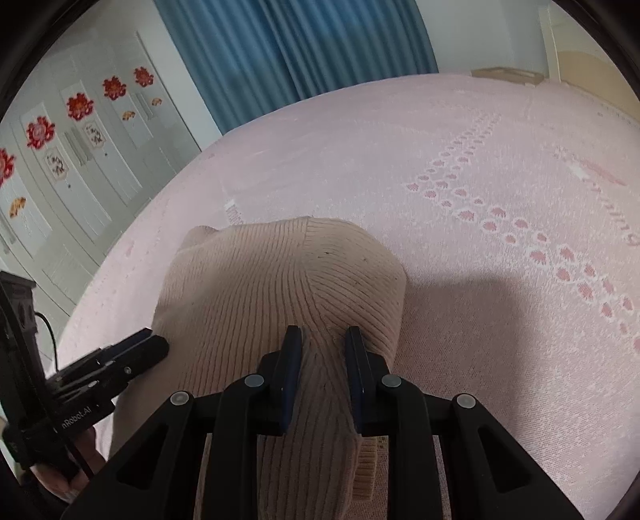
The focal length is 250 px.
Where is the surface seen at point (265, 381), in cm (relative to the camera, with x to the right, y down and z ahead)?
(-2.2, 4.1, 8.5)

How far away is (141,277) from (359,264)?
44.2 centimetres

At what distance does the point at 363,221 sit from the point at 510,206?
17.7cm

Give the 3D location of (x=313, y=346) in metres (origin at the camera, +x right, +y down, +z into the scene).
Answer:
(-0.006, 0.042, 0.138)

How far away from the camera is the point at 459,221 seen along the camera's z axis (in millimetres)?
223

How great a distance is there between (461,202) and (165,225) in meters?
0.63

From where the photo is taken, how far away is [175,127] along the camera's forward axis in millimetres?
1683

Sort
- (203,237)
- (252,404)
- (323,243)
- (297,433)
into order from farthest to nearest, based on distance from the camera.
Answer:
(203,237)
(323,243)
(297,433)
(252,404)

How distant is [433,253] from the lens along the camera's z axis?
0.21 m

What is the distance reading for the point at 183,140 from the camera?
1.80 m

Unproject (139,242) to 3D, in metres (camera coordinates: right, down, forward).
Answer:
(-0.513, -0.086, 0.545)

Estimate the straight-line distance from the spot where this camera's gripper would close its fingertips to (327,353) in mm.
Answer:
9

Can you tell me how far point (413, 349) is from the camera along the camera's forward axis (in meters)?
0.16

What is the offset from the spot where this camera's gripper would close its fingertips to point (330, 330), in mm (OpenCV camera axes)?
(3, -3, 13)

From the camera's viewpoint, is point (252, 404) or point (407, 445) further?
point (252, 404)

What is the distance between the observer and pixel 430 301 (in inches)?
7.14

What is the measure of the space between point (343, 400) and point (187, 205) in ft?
2.00

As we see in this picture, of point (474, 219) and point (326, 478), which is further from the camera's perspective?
point (474, 219)

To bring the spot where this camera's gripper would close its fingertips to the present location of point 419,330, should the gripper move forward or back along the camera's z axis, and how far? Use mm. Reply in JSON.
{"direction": "forward", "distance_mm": 40}

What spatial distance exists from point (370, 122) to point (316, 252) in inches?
19.04

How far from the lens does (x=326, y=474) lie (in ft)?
0.29

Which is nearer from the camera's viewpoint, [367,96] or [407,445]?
[407,445]

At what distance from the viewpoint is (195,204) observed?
1.715 feet

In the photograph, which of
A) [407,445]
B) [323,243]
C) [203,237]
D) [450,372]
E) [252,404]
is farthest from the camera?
[203,237]

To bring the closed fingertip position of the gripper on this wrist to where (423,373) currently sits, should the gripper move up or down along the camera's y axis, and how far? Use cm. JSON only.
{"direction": "down", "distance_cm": 3.1}

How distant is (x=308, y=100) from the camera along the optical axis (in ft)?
3.54

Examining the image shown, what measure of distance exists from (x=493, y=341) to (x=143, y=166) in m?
2.18
